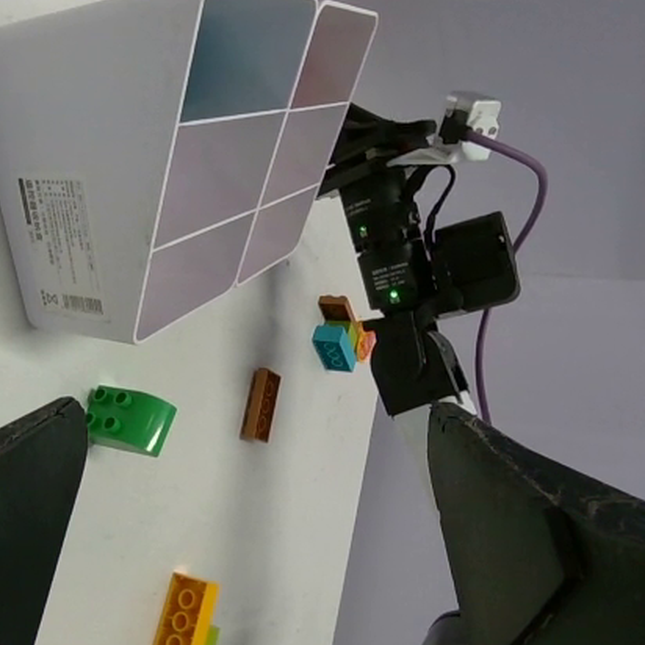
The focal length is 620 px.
(1) Which direction, right or left, gets the brown lego @ [259, 417] over to the white four-compartment container @ [160, 124]?
a) right b) left
Solution: b
(2) Direction check: does moving the green lego @ [126, 418] to the brown lego @ [259, 417] mean going left or right in the image?
a) right b) left
Solution: a
(3) In image coordinates, must the brown lego @ [259, 417] move up or down to reach the white four-compartment container @ [160, 124]?
a) up b) down
Solution: a
(4) depth check: moving the brown lego @ [259, 417] to the green lego @ [126, 418], does it go closer to the camera or farther from it?
a) farther b) closer
Solution: b
(5) Tell me whether the green lego @ [126, 418] has to head closer to the camera or farther from the camera to reach the white four-compartment container @ [160, 124].
a) farther b) closer
Solution: b
